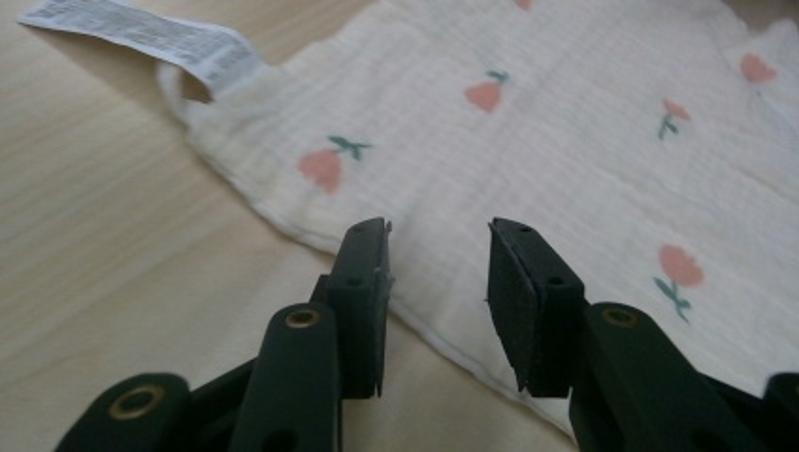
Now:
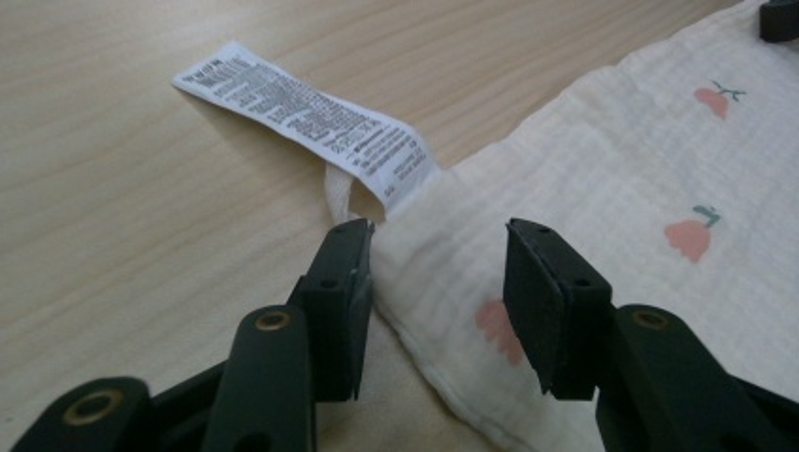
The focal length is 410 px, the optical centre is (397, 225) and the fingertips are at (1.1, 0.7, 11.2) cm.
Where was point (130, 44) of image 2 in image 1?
out of view
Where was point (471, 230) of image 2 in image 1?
[296, 106]
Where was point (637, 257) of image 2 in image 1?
[443, 113]
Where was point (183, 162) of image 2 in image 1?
[33, 81]
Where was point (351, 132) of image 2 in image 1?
[179, 37]
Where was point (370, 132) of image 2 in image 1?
[196, 36]
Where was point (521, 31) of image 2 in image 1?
out of view
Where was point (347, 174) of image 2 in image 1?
[173, 65]
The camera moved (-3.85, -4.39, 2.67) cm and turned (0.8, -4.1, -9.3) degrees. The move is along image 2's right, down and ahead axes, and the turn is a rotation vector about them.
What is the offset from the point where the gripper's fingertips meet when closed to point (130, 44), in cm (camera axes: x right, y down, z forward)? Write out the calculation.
Same point in image 1: out of view, so can't triangulate
Depth by eye ~ 13.7 cm
Right of the camera = (x - centre x) * depth / focal length = (130 - 397) * 13.7 / 410 = -8.9 cm
Down from the camera = (y - centre y) * depth / focal length = (44 - 225) * 13.7 / 410 = -6.0 cm
From the fingertips = (right, down, depth) - fingertips = (-8.9, -6.0, 13.7) - (1.1, 0.7, 11.2) = (-10.0, -6.7, 2.5) cm
Is that point where the fingertips would close? no
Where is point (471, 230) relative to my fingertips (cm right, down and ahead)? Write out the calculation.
Same point in image 1: (296, 106)
Lens distortion: small
With the camera's turn undone = (296, 106) rotated by (-0.8, 4.1, 9.3) degrees = (346, 102)
Shift in y = 102 - 230 = -128 px
Pixels from centre = 102 - 225 = -123 px
Depth = (focal length * move down - pixels from centre * move ahead) / shift = (410 * (-4.39) - (-123) * 2.67) / (-128) = (-1799.9 - (-328.41)) / (-128) = -1471.49 / (-128) = 11.5 cm
Right of the camera = (x - centre x) * depth / focal length = (471 - 397) * 11.5 / 410 = 2.1 cm
Down from the camera = (y - centre y) * depth / focal length = (230 - 225) * 11.5 / 410 = 0.1 cm
From the fingertips = (right, down, depth) - fingertips = (2.1, 0.1, 11.5) - (1.1, 0.7, 11.2) = (1.0, -0.6, 0.3) cm
Is that point where the fingertips would close? yes
